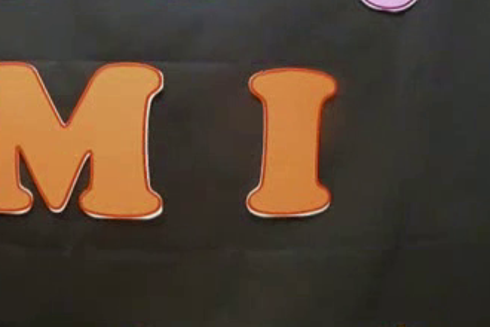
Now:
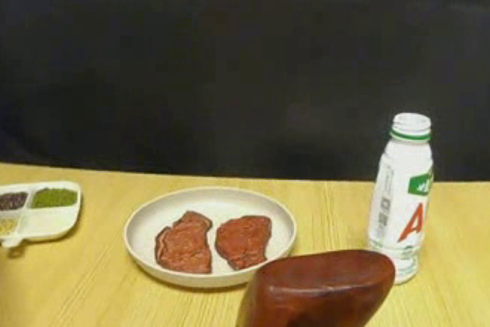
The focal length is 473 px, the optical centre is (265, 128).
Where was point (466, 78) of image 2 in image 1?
[268, 306]
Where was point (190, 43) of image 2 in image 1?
[39, 288]
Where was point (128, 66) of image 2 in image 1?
out of view
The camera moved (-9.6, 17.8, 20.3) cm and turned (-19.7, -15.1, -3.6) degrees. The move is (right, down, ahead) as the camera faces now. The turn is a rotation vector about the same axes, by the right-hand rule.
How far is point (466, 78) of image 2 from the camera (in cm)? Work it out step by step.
Same point in image 1: (268, 306)
Lens distortion: too large to triangulate
Depth by eye ≈ 69.6 cm
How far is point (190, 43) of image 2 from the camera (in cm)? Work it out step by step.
Same point in image 1: (39, 288)
Lens distortion: too large to triangulate
Depth by eye ≈ 73.3 cm
